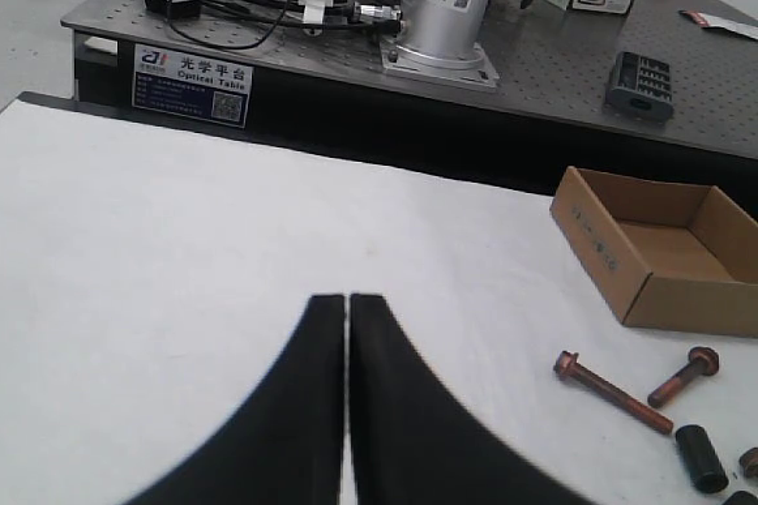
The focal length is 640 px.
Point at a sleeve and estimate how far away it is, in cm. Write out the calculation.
Position in the image: (702, 458)
Edges: (684, 467), (716, 451)
Size in the image = √((716 - 684)² + (467 - 451)²) = 36 px
True size ≈ 1.9 cm
Depth = focal length × true size / size in the image = 640 × 1.9 / 36 = 33.8 cm
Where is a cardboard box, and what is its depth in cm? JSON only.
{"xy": [658, 248], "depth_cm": 57.7}
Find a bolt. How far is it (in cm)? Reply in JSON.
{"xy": [612, 390], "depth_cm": 40.2}
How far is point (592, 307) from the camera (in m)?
0.49
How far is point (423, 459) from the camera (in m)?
0.07
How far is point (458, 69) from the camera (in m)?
0.70
